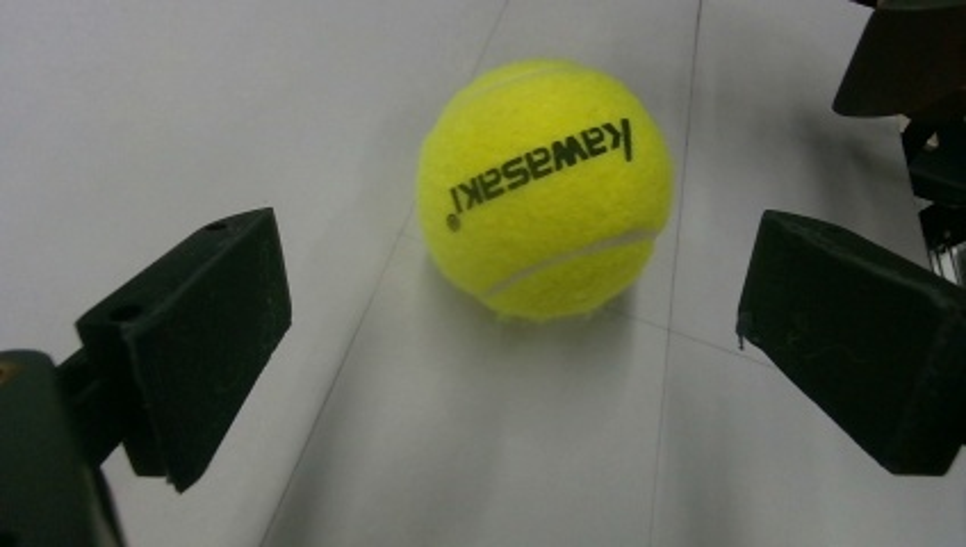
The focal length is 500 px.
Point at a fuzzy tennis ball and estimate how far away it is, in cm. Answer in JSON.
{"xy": [545, 188], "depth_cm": 10.4}
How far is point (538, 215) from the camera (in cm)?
10.5
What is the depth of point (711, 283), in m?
0.175
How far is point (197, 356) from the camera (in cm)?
6.8
